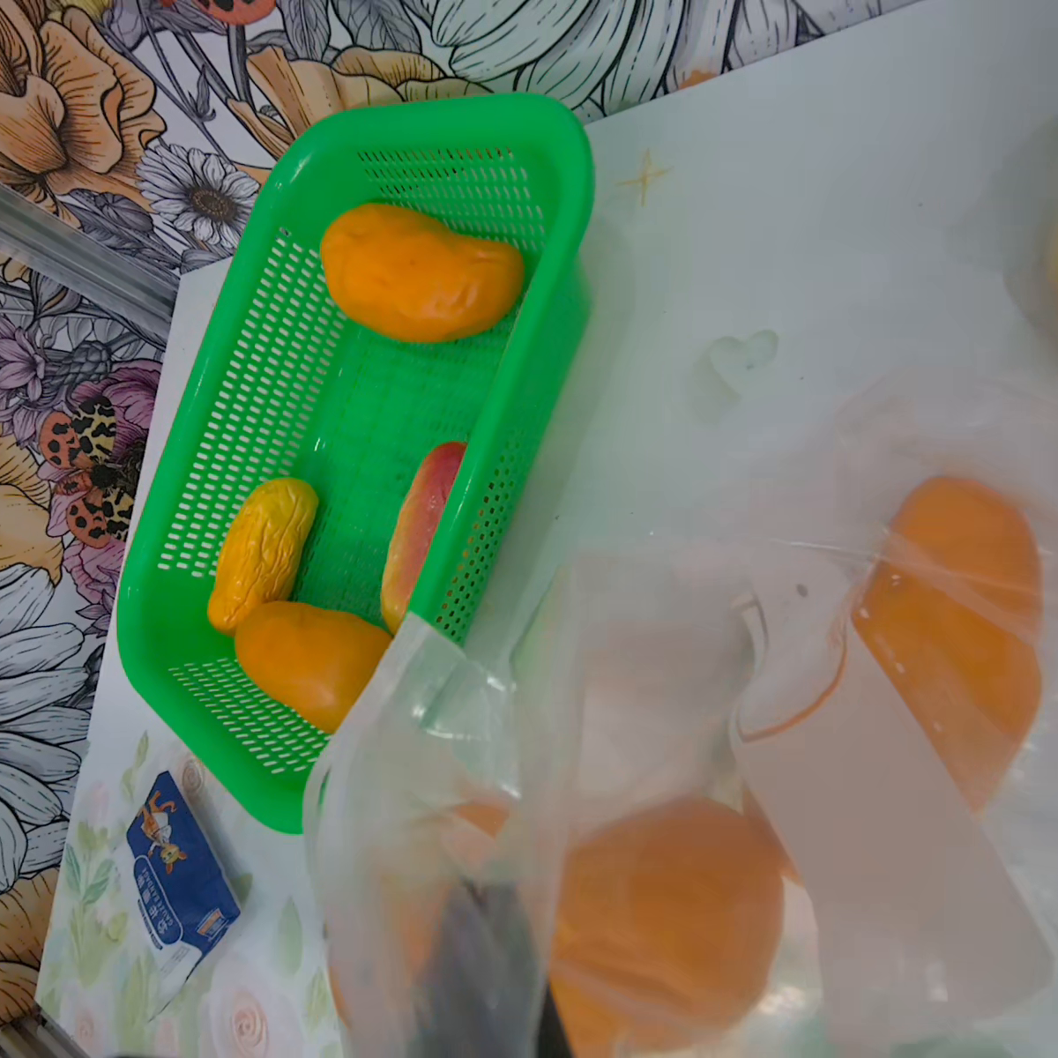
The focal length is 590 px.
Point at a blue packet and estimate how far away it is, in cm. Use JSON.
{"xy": [186, 901], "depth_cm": 42.1}
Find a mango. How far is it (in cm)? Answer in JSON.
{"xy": [427, 284], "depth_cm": 36.4}
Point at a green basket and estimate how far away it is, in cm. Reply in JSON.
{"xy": [315, 402], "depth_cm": 46.4}
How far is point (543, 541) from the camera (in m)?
0.353
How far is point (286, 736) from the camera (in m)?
0.366
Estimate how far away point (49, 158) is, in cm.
49.1
